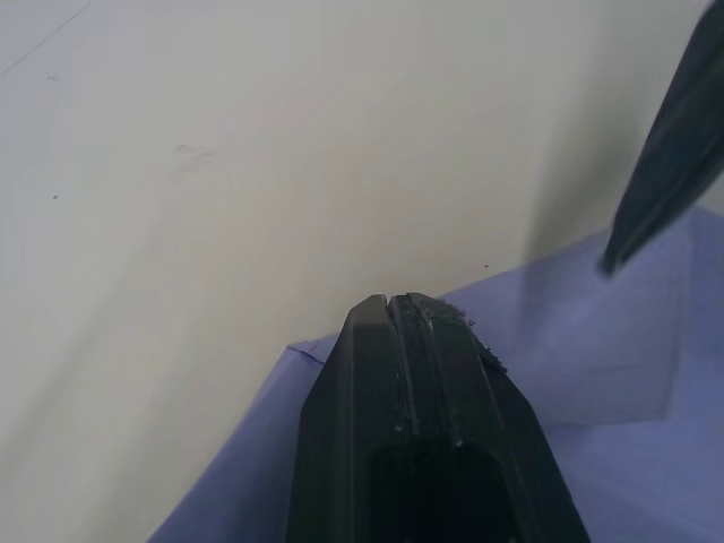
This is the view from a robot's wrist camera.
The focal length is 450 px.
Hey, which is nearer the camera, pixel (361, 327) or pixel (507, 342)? pixel (361, 327)
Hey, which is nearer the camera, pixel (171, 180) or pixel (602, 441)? pixel (602, 441)
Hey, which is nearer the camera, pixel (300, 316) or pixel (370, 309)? pixel (370, 309)
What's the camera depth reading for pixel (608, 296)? 9.6 centimeters
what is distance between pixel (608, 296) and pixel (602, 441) 3.2 centimeters
